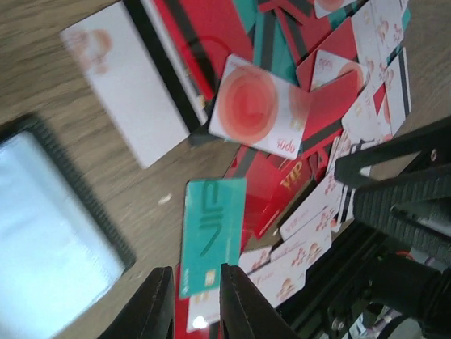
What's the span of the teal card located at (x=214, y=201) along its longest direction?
9 centimeters.
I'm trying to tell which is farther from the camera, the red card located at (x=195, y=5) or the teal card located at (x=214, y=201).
The teal card.
